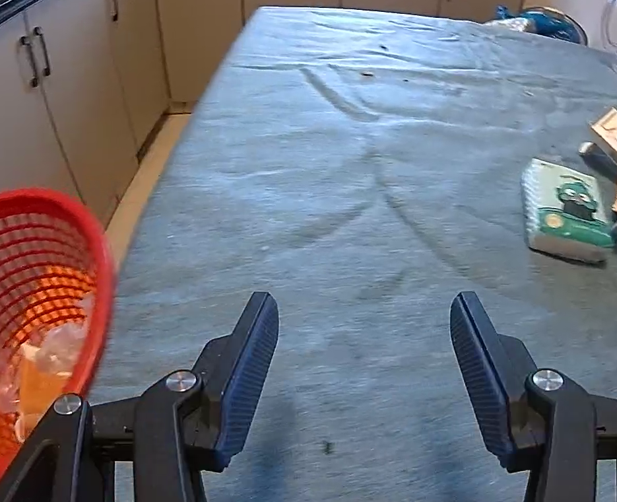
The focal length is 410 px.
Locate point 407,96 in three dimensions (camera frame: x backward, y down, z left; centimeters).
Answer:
(-33.9, -13.9, -8.8)

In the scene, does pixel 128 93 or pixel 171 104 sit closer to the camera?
pixel 128 93

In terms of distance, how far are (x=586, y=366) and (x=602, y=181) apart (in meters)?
0.182

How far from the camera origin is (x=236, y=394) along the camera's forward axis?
8.6 centimetres

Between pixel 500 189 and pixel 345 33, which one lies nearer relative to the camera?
pixel 500 189

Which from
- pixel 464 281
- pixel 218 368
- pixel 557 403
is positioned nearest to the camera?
pixel 557 403

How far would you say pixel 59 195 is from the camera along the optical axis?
9.30 inches

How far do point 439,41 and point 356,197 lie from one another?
1.091 ft

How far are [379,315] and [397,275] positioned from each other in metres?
0.027

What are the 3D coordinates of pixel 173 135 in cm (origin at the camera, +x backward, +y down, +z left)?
(-157.3, -46.1, 57.4)

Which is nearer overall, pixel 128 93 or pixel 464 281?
pixel 464 281

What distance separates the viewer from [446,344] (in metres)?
0.180

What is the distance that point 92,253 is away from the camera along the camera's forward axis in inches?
8.29

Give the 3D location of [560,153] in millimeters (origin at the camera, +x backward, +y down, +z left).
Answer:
(-288, -78, -212)

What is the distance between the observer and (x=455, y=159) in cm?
27.6

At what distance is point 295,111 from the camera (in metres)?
0.316

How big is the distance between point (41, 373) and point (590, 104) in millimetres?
565

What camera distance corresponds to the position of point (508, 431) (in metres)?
0.067

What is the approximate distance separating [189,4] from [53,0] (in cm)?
68.9

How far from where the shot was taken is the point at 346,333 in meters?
0.185

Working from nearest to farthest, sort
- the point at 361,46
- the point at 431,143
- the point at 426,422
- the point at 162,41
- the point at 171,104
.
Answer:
the point at 426,422 → the point at 431,143 → the point at 361,46 → the point at 162,41 → the point at 171,104

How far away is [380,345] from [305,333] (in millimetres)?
35

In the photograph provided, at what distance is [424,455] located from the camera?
14.5 cm
